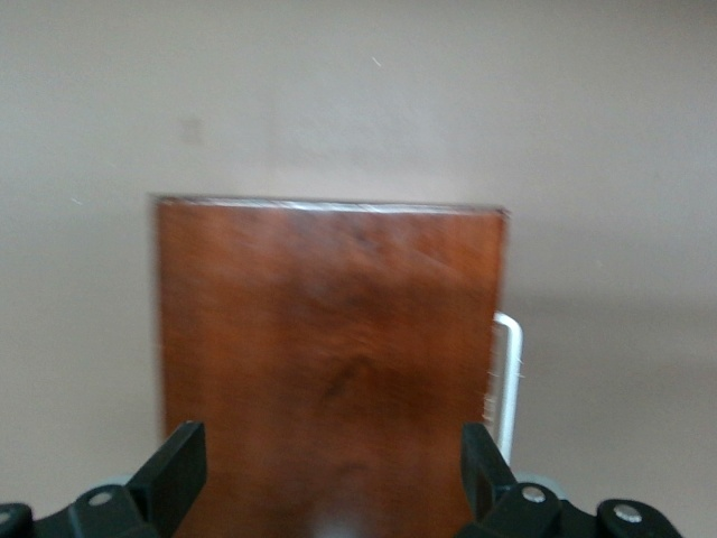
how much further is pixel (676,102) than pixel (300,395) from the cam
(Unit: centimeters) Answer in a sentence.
Measured from the camera, pixel (676,102) sits behind pixel (300,395) by 15.5 cm.
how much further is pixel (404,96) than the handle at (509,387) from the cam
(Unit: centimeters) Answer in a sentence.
Measured from the camera, pixel (404,96) sits behind the handle at (509,387) by 7.4 cm.
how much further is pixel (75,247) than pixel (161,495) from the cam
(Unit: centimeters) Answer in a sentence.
Measured from the camera, pixel (75,247) sits behind pixel (161,495) by 41.5 cm.
